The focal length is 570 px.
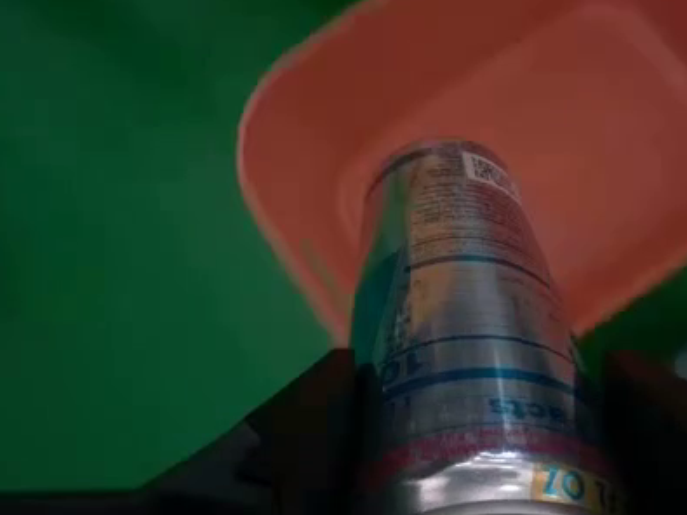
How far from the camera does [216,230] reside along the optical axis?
39.9 centimetres

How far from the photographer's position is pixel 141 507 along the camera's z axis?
1.45 inches

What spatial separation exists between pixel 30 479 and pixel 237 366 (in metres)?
0.163

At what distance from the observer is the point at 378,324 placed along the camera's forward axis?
0.104 m

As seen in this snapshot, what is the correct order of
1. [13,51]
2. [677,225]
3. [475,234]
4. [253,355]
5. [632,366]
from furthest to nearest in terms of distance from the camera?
[13,51] → [253,355] → [677,225] → [475,234] → [632,366]

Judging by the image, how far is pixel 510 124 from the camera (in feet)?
1.180

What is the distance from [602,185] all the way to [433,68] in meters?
0.130

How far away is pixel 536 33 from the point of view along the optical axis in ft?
1.143

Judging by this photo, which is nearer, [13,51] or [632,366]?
[632,366]

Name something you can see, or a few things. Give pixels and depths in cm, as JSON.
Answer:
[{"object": "white-and-blue can", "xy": [463, 334], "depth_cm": 9.1}]

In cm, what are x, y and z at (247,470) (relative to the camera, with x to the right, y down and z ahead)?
(-1.0, 2.3, 6.2)

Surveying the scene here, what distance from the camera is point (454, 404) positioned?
8.1 cm

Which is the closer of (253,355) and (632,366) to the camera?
(632,366)

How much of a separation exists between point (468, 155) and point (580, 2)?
0.860 feet

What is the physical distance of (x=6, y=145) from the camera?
1.435 feet

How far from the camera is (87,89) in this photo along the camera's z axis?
430mm

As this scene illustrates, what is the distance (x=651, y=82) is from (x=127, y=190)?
1.177 ft

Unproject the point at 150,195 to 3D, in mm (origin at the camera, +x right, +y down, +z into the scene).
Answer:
(-132, -42, 411)
